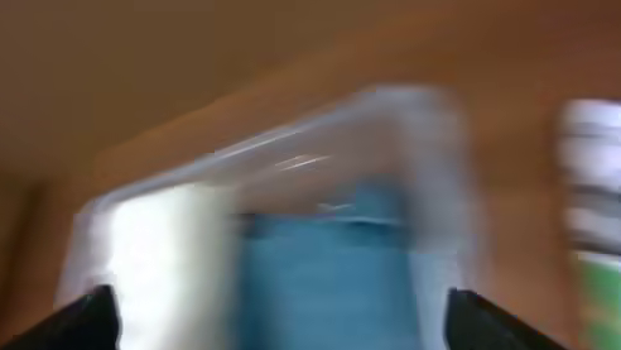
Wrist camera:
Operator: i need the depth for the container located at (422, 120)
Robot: About 41 centimetres.
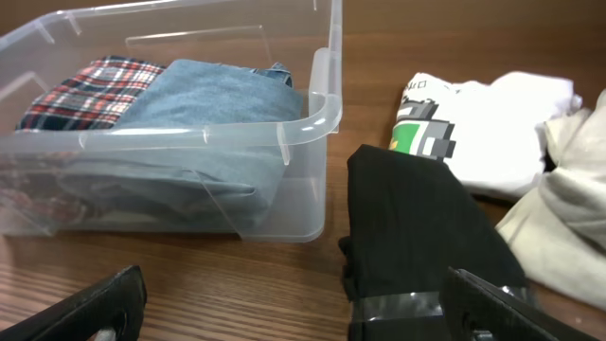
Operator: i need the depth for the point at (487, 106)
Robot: About 31 centimetres.
